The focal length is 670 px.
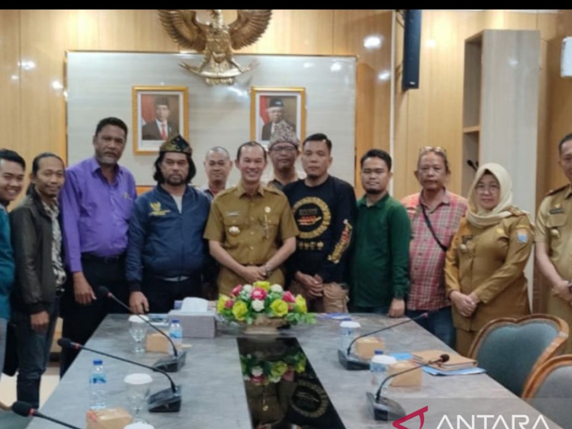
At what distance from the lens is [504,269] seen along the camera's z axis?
3155 mm

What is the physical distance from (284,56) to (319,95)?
0.40 metres

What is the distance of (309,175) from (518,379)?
61.3 inches

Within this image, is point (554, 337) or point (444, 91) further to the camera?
point (444, 91)

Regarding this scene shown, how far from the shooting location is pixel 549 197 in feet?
11.3

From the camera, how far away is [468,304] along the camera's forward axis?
3179mm

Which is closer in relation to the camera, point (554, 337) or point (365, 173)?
point (554, 337)

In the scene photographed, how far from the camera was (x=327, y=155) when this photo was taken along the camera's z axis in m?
3.48

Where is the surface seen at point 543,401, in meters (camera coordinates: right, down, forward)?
(0.78, 0.57, 2.01)

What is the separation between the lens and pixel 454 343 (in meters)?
3.41

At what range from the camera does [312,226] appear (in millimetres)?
3447

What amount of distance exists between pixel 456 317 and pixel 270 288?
1.10m

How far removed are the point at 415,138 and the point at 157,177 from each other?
8.11 ft

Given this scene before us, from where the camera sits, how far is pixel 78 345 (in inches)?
75.2

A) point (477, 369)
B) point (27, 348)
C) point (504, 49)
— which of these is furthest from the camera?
point (504, 49)

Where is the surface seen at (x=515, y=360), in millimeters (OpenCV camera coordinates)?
(833, 527, 2410)

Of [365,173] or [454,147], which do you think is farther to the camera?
[454,147]

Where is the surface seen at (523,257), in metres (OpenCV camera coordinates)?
(1.13, 0.20, 3.16)

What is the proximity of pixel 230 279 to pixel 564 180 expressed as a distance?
2.85 m

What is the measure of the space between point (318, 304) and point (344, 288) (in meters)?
0.16

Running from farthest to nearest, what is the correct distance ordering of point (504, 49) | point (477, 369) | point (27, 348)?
point (504, 49) > point (27, 348) > point (477, 369)

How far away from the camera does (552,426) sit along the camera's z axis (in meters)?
1.66

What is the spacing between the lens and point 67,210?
3.36 meters
